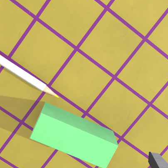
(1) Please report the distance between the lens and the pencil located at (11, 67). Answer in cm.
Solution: 28.4 cm
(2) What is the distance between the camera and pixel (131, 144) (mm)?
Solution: 322 mm
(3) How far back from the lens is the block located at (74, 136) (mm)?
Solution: 272 mm
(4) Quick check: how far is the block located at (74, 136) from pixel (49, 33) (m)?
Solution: 0.123 m
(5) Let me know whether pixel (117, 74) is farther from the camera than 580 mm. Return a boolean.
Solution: false
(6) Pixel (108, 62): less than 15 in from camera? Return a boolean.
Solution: true
